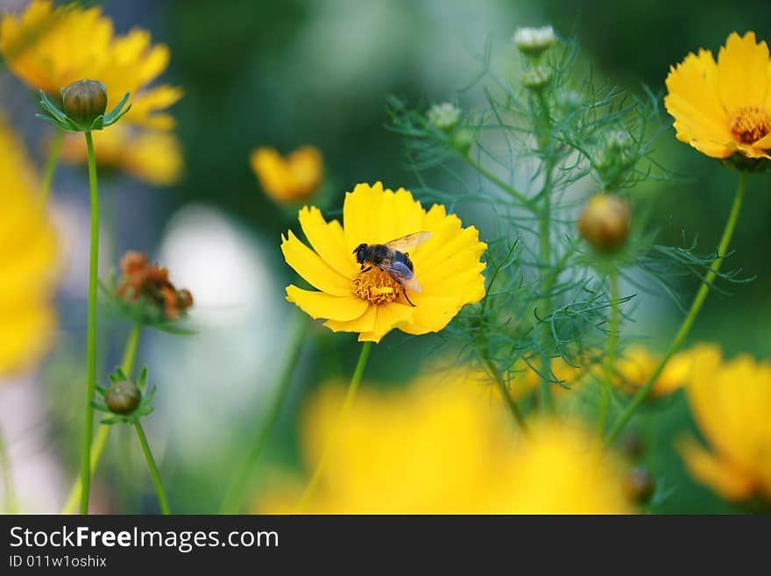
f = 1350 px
Prompt: The flower bud seen at (605, 222) is how far from point (453, 422) in centimetres?
Response: 8.7

Prompt: which is deeper the bee or the blurred yellow flower seen at (446, 456)
Response: bee

Prompt: How far is the blurred yellow flower seen at (446, 456) to the yellow petal seen at (698, 105) in centimetres?
Response: 14.9

Prompt: Which is nearer to the camera, would you say: point (367, 417) or the flower bud seen at (605, 222)?
Response: point (367, 417)

